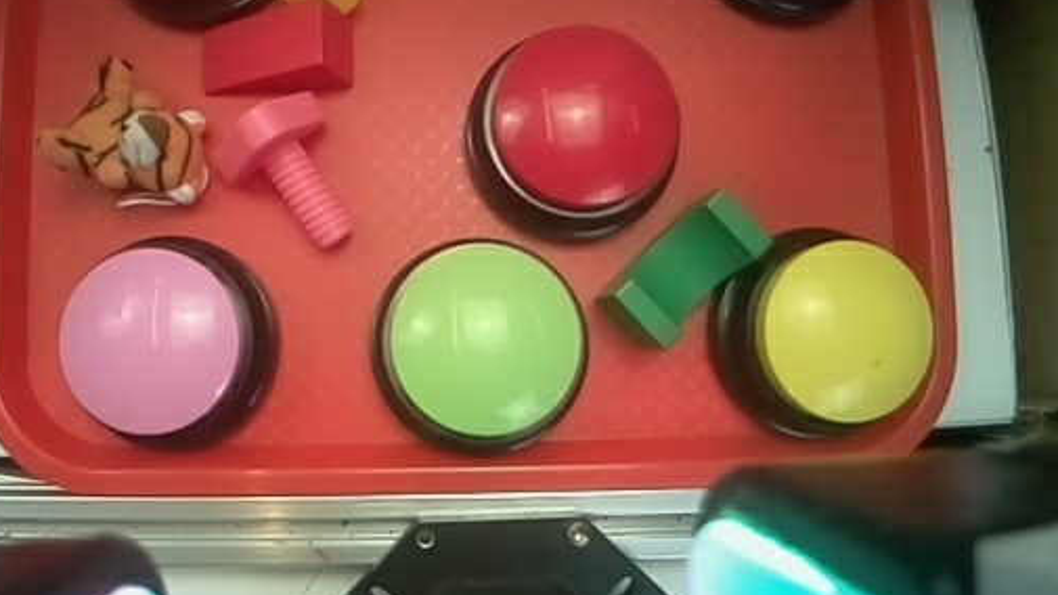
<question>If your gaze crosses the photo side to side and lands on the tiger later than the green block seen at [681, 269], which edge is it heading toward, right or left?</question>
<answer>left</answer>
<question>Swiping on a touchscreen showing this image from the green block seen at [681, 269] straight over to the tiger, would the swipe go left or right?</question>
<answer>left</answer>
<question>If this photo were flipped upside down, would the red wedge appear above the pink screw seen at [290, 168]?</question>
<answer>no</answer>
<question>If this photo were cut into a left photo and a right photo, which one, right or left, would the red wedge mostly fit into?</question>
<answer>left</answer>
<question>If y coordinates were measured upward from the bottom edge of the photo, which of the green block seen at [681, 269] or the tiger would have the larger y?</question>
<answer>the tiger</answer>
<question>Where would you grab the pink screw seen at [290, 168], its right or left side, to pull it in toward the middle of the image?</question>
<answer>right</answer>
